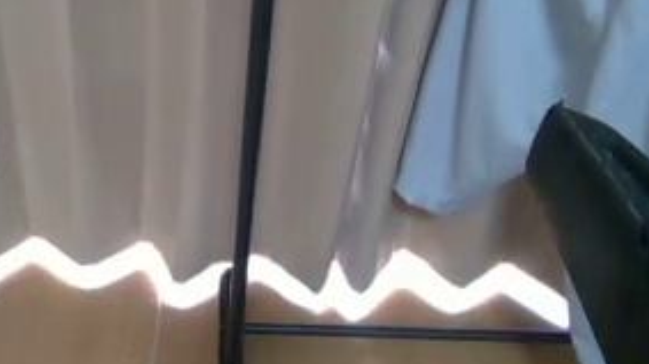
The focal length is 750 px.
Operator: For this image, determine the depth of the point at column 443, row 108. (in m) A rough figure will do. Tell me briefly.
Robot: Approximately 1.0 meters.
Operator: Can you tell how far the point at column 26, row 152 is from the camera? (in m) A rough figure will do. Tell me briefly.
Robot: Close to 1.1 meters.
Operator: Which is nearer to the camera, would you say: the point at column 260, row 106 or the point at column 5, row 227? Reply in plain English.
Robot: The point at column 260, row 106, by the look of it.
